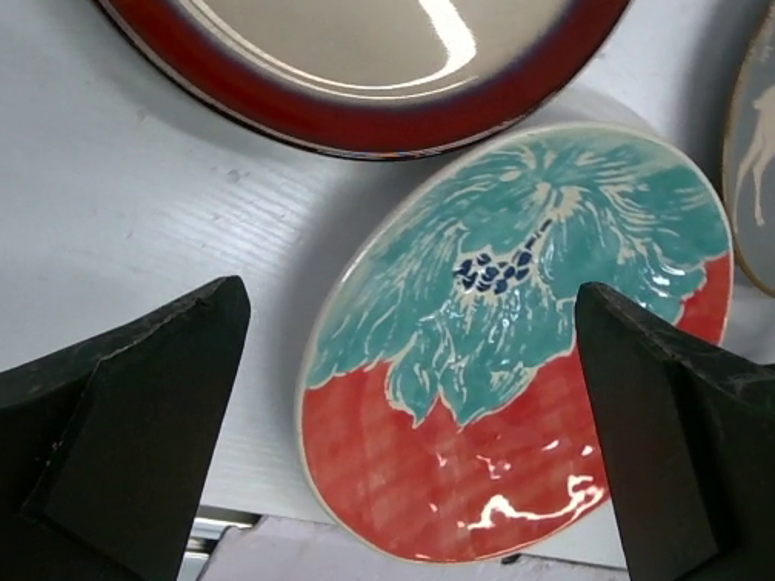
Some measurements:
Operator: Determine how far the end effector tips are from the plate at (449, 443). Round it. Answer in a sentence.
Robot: The plate at (449, 443) lies roughly 6 inches from the fingertips.
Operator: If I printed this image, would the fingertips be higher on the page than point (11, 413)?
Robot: Yes.
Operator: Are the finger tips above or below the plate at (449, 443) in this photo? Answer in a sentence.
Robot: The finger tips appear above the plate at (449, 443) in the photo.
